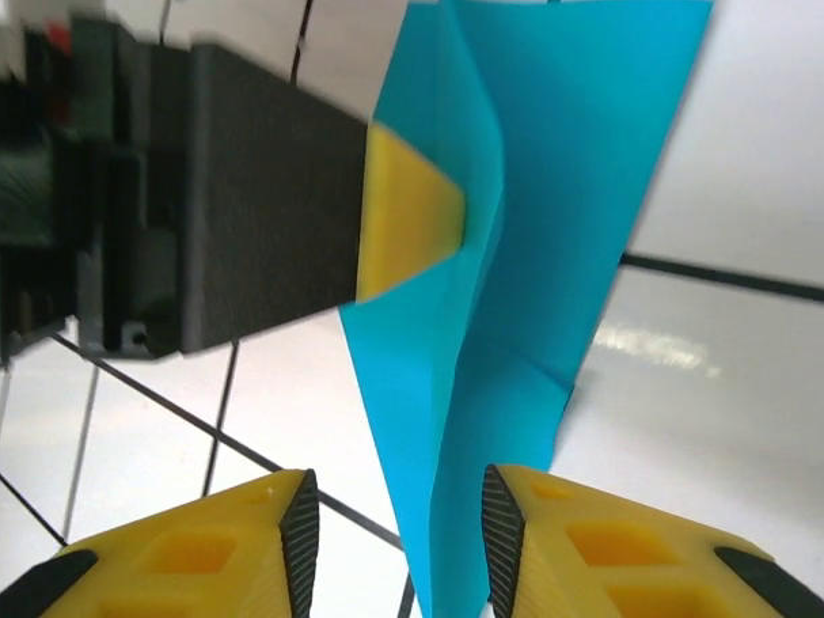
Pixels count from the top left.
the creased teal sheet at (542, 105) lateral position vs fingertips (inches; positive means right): +1.6
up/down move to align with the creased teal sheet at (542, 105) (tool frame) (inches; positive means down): -2.1
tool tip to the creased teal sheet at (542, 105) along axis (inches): 3.6
